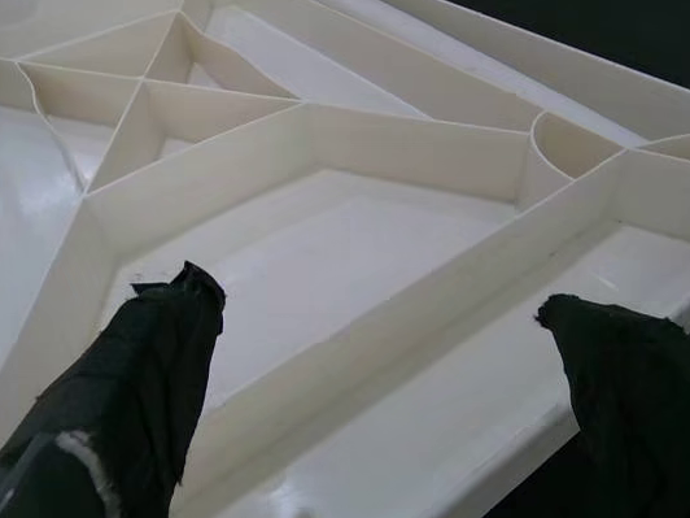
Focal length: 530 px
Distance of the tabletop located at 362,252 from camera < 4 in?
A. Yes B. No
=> B. No
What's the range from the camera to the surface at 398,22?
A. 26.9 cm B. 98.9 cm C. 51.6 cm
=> A. 26.9 cm
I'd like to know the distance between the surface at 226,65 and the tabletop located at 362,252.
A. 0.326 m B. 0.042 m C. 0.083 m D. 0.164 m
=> D. 0.164 m
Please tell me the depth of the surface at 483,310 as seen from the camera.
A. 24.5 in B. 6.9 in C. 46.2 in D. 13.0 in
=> B. 6.9 in
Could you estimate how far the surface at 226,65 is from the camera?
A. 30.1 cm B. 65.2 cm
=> A. 30.1 cm
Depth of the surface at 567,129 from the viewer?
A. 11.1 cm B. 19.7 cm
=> B. 19.7 cm
